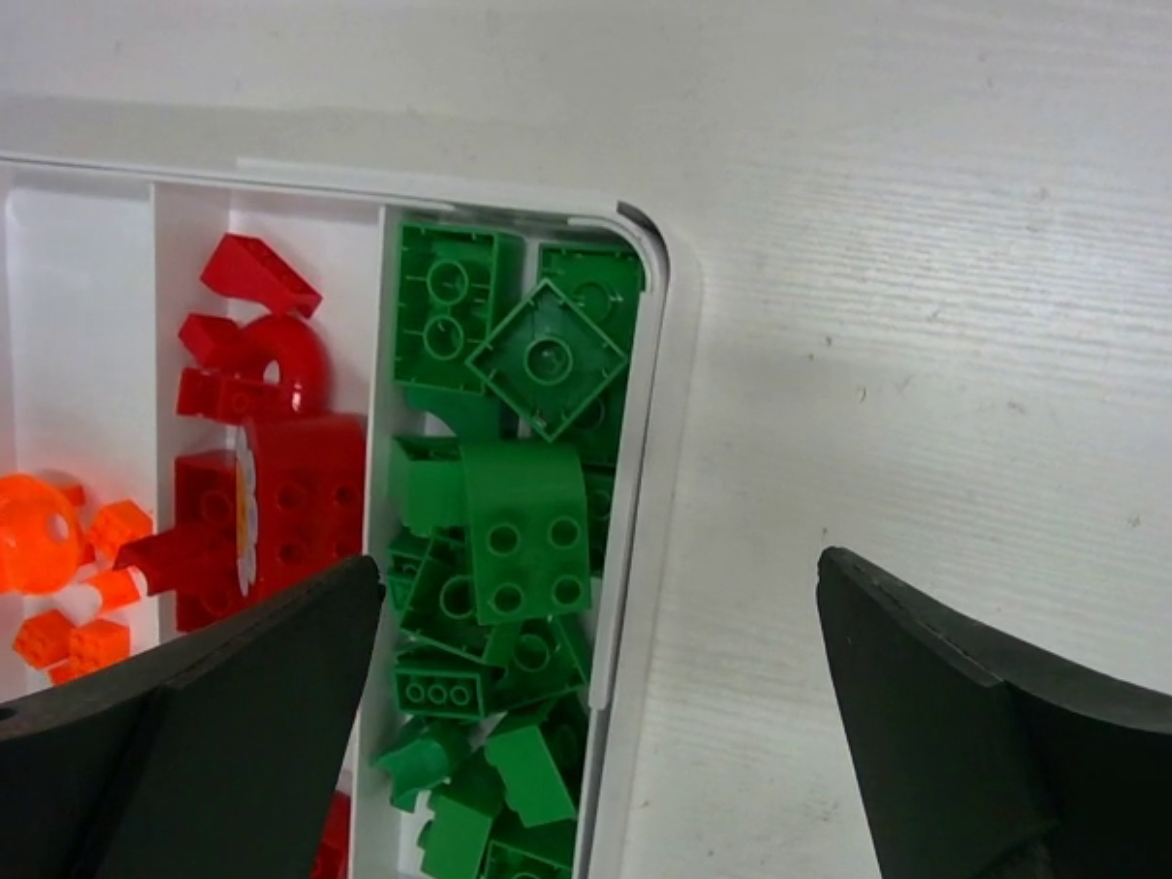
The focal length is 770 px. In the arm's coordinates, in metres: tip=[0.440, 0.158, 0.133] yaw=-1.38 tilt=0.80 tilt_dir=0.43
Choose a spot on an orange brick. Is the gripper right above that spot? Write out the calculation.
Orange brick: pixel (41, 643)
Where the gripper would land: (682, 499)
Error right in the image ≈ -0.254 m
Error up in the image ≈ -0.062 m
Image right, in the arm's axes = (cos(yaw), sin(yaw)) = (cos(-1.38), sin(-1.38)) = (0.190, -0.982)
Image up, in the arm's axes = (-sin(yaw), cos(yaw)) = (0.982, 0.190)
Move = error right · image right + error up · image up = -0.254 · (0.190, -0.982) + (-0.062) · (0.982, 0.190) = (-0.109, 0.238) m
New position = tip + move = (0.440, 0.158) + (-0.109, 0.238) = (0.331, 0.396) m
Distance to move = √((-0.109)² + 0.238²) = 0.262 m
Lined up (within 0.02 m)? 0.262 ≥ 0.02, so no
